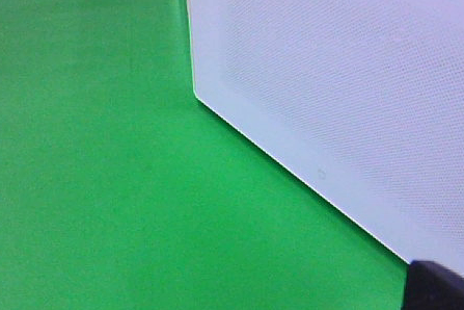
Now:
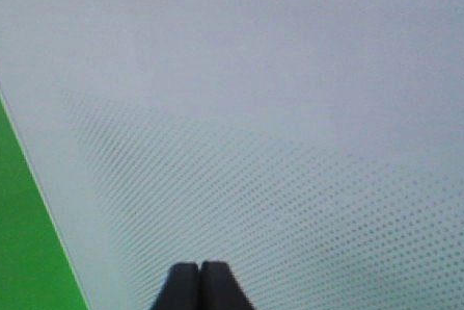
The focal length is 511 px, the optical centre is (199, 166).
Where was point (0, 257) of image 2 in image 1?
[131, 32]
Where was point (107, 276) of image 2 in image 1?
[214, 31]
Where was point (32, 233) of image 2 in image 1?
[154, 22]
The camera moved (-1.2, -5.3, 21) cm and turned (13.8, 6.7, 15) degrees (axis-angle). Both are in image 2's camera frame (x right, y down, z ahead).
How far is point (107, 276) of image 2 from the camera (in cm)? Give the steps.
Match in image 1: (214, 31)
Lens distortion: small
Without the rotation = (214, 31) rotated by (-13.8, -6.7, -15) degrees = (136, 164)
Parallax in y = 164 − 276 = -112 px
Pixels from centre = 164 − 166 = -2 px
Depth = (focal length × move down − pixels from centre × move ahead) ÷ parallax = (511 × (-5.3) − (-2) × 21) ÷ (-112) = (-2708.3 − (-42)) ÷ (-112) = -2666.3 ÷ (-112) = 23.8 cm
